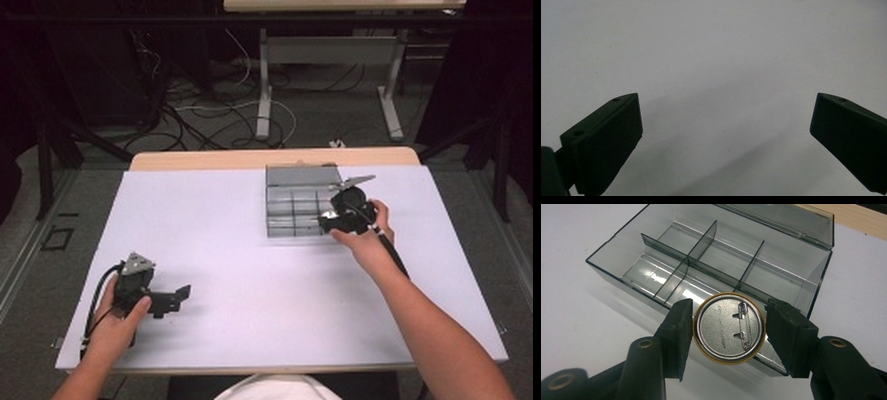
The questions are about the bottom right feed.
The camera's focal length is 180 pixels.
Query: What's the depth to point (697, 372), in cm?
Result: 15.6
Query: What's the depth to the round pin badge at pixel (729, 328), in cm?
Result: 9.5
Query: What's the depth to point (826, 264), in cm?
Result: 15.5
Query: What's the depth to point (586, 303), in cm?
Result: 18.1
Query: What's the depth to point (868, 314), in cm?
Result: 18.5
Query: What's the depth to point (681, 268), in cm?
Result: 18.2
